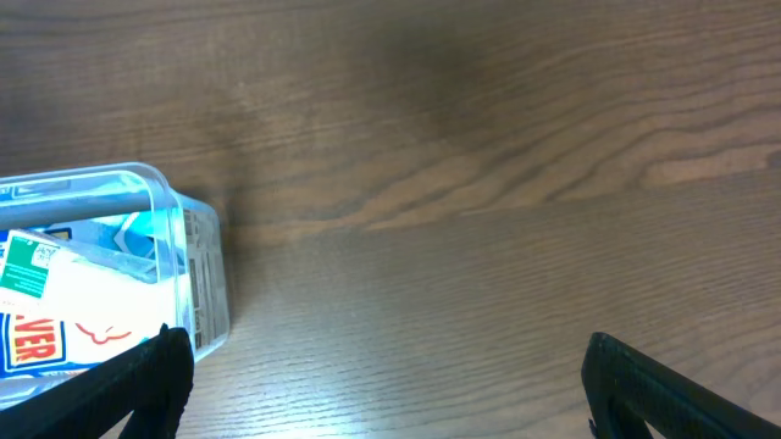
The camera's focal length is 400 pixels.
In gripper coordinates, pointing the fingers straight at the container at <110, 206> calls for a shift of 19.3 centimetres left and 3.5 centimetres down.
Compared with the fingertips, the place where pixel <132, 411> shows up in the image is lower.
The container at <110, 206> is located 26.5 centimetres from the end effector's fingertips.
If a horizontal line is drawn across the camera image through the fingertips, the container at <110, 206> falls above it.
